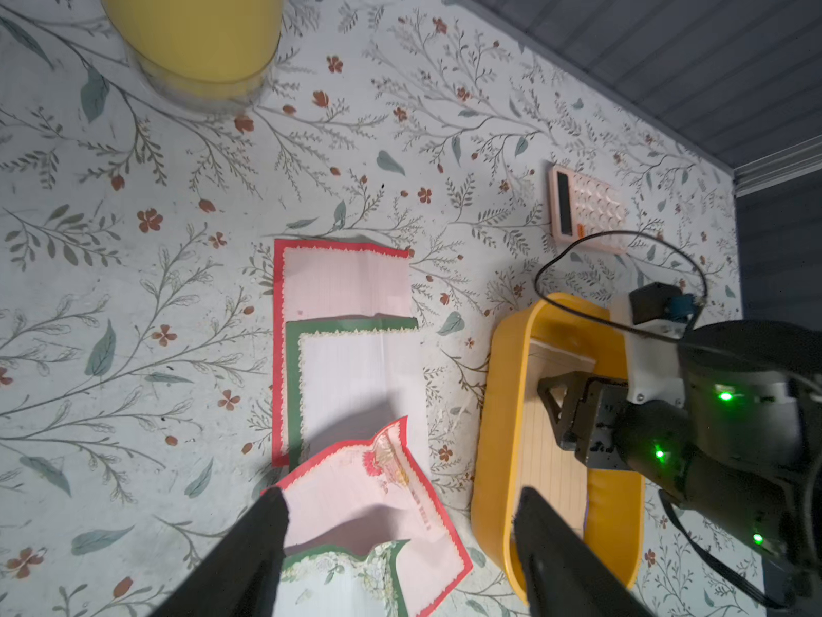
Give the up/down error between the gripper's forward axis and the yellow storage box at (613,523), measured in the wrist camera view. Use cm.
down by 23.7
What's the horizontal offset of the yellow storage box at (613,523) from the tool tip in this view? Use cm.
right by 20.8
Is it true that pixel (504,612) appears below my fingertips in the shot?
yes
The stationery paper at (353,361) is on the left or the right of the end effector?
left
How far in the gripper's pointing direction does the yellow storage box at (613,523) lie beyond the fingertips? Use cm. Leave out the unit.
14.8
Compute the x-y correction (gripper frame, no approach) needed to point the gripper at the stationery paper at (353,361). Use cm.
left by 3.8, down by 8.0
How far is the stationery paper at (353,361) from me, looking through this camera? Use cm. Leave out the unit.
29.1
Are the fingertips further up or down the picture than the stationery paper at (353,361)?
down
